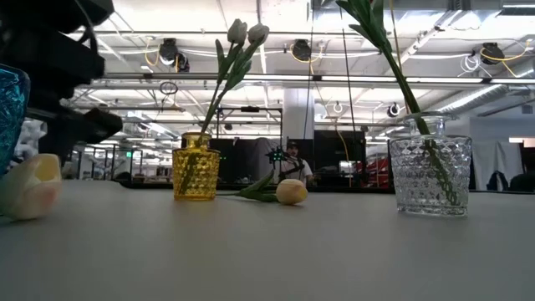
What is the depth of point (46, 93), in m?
0.27
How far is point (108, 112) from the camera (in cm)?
32.1
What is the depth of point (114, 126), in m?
0.32
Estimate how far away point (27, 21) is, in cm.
27.9
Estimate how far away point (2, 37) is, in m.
0.26
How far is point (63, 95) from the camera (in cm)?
28.3
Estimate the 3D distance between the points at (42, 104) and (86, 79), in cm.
6.2
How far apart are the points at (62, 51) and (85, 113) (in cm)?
9.4
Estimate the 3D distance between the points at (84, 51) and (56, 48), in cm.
2.4
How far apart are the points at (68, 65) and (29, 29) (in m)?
0.09
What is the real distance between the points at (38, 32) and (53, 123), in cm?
9.8
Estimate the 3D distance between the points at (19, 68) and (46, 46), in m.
0.04
